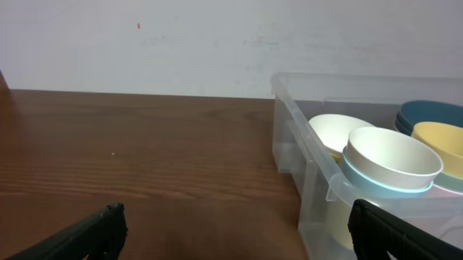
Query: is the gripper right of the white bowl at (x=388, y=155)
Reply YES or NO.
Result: NO
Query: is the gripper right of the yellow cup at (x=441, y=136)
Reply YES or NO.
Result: NO
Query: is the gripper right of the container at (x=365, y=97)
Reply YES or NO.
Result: NO
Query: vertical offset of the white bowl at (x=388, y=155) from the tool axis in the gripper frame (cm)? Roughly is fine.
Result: down 5 cm
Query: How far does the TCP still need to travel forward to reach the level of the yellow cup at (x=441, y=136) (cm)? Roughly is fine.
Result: 17 cm
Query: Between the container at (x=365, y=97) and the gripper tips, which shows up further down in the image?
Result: the gripper tips
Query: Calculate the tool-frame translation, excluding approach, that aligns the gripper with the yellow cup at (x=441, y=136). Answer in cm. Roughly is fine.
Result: right 24 cm, then down 5 cm
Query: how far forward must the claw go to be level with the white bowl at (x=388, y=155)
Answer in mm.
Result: 128 mm
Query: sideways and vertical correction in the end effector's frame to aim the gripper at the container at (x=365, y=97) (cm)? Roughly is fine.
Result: right 23 cm, then down 5 cm
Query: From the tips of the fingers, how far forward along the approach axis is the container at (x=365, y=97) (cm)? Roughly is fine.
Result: 32 cm
